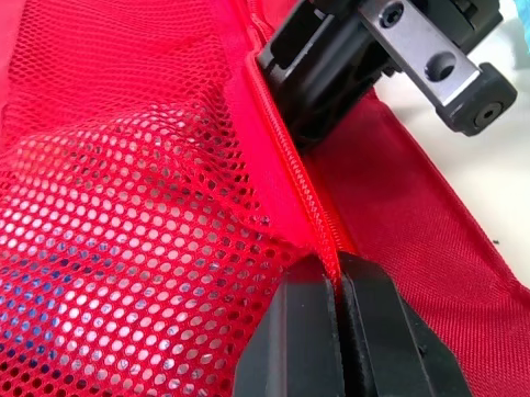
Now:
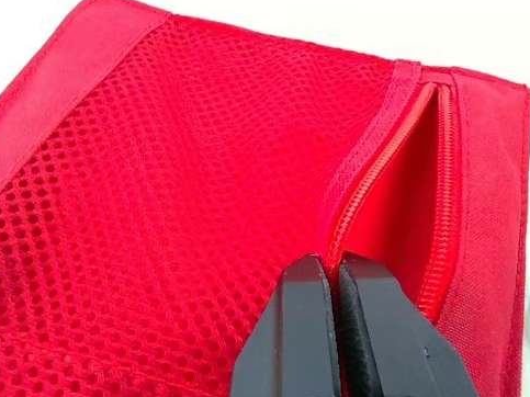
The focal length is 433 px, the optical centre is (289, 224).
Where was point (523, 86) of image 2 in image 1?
out of view
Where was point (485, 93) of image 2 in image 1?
out of view
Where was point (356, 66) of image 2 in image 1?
out of view
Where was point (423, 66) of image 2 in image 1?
out of view
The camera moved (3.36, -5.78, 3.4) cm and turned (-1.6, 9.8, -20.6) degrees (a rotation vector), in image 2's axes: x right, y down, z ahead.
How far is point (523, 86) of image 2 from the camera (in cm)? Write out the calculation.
In image 1: out of view, so can't triangulate
Depth by eye ≈ 14.8 cm
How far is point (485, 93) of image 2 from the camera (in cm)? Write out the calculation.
In image 1: out of view, so can't triangulate
Depth by eye ≈ 13.6 cm
